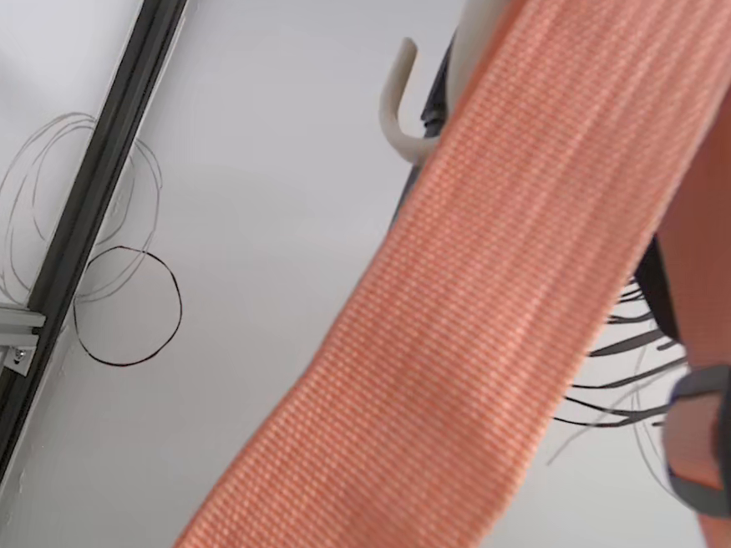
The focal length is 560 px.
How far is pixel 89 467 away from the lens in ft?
1.653

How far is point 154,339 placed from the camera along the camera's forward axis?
0.521 metres

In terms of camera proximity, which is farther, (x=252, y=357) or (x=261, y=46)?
(x=261, y=46)

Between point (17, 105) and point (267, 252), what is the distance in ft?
0.820

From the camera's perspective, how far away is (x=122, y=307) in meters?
0.525

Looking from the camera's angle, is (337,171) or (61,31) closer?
(61,31)

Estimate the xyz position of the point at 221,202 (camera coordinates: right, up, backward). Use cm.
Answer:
(-14.4, 6.6, -53.9)

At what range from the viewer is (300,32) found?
563 millimetres

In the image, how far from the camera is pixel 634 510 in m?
0.507

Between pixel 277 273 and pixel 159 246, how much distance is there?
12.4 centimetres

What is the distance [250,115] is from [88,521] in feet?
1.353

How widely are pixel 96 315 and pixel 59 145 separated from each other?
6.37 inches

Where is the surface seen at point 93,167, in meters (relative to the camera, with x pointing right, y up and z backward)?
(-0.274, 0.102, -0.519)

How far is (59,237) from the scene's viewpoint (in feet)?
1.659

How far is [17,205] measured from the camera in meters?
0.439

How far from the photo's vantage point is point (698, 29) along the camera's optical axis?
0.117 m

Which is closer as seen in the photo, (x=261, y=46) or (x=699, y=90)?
(x=699, y=90)
